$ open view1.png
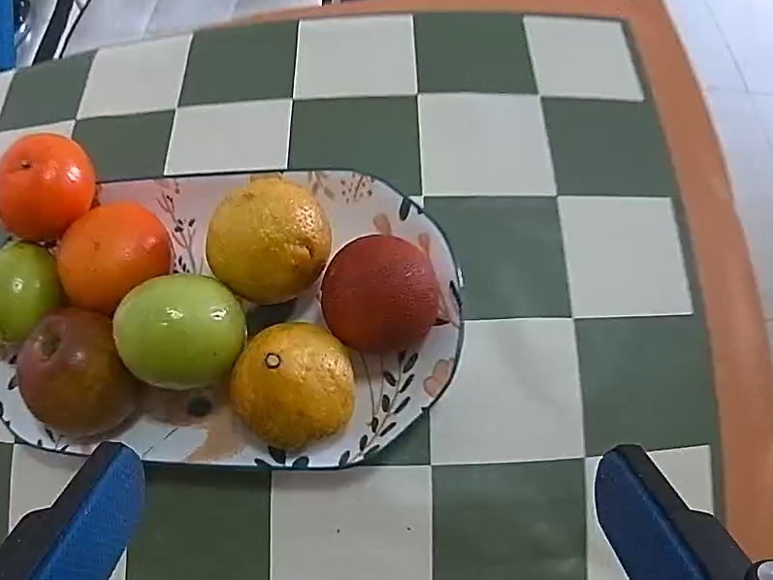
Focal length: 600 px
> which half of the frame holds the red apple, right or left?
Left
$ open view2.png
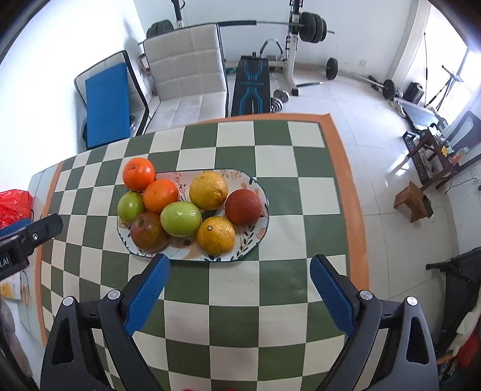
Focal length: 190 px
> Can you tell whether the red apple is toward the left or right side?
Left
